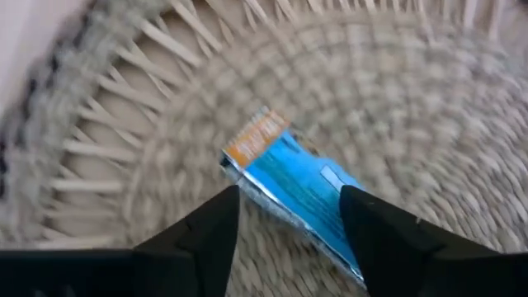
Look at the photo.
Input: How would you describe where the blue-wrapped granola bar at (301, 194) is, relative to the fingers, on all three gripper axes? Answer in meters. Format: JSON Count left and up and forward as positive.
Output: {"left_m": -0.004, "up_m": 0.001, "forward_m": -0.001}
